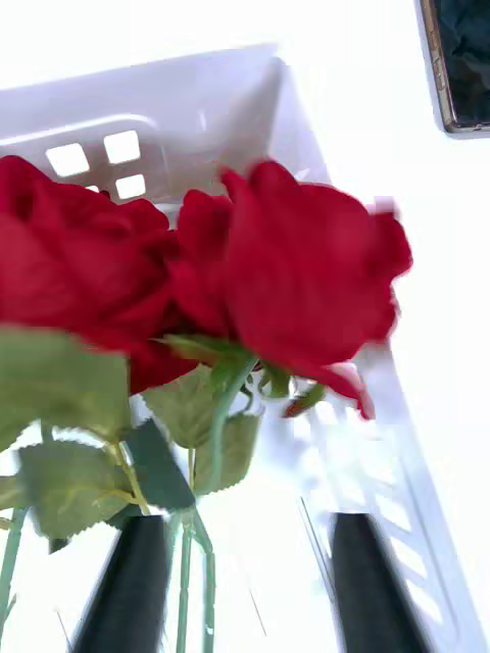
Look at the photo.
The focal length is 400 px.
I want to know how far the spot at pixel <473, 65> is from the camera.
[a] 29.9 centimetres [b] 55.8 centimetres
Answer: a
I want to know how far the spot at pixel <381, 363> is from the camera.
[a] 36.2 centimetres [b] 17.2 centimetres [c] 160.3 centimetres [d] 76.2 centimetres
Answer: b
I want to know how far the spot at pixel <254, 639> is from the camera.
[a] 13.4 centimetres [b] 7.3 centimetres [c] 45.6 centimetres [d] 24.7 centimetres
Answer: d
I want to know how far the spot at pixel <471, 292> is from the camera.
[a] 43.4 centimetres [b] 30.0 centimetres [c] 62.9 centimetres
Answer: b
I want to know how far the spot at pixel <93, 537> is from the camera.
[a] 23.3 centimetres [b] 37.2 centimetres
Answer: a
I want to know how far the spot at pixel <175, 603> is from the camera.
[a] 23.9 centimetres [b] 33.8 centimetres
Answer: a
